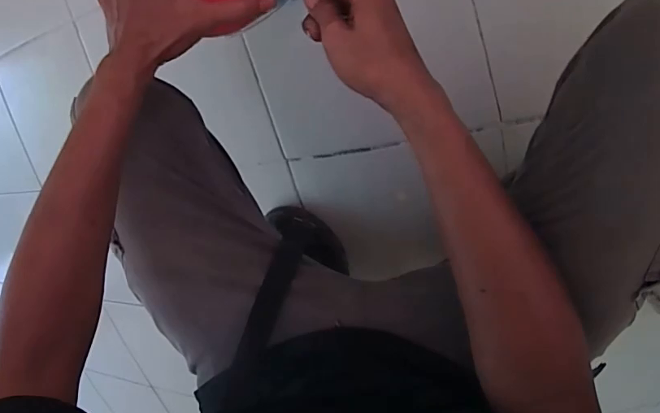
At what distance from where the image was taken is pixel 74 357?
1.103 feet

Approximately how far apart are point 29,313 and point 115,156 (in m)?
0.145

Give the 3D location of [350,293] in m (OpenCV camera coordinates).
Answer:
(0.020, 0.079, 0.453)

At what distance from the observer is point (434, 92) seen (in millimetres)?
349

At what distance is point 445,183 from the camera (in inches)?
13.91

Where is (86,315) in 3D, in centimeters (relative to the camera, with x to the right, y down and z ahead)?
(-18.1, 9.2, 34.9)

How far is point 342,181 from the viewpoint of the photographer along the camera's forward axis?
0.707 meters

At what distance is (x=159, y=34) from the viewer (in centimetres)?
37.4

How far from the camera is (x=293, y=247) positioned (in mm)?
460

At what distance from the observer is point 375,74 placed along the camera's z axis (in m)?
0.349

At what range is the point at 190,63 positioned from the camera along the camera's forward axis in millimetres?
673

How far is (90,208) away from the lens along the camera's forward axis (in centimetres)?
34.6

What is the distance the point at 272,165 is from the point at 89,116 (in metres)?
0.382

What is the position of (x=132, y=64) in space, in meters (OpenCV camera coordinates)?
(-0.159, -0.113, 0.371)
